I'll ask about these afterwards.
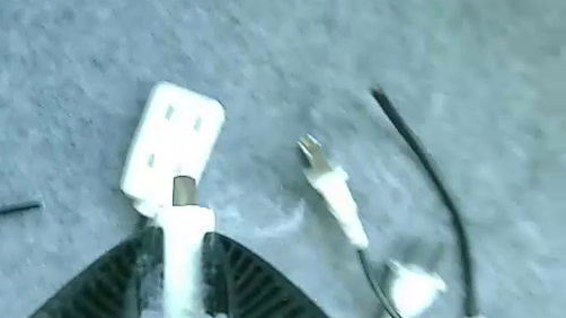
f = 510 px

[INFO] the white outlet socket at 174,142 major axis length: 50 mm.
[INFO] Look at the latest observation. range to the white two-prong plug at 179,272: 125 mm.
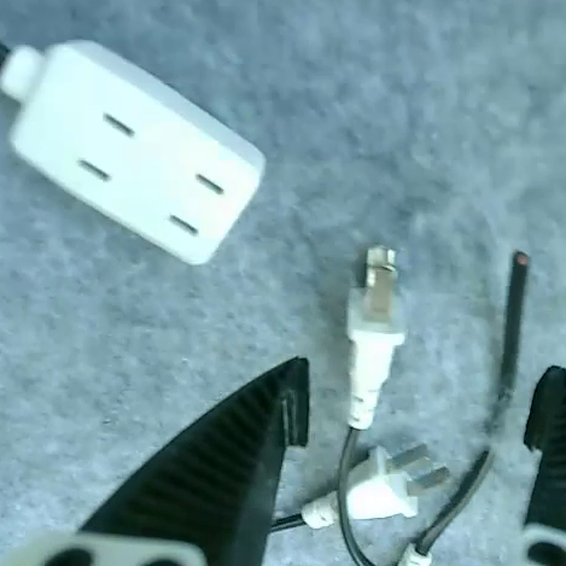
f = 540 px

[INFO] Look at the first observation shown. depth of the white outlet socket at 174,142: 210 mm.
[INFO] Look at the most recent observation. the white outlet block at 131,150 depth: 120 mm.
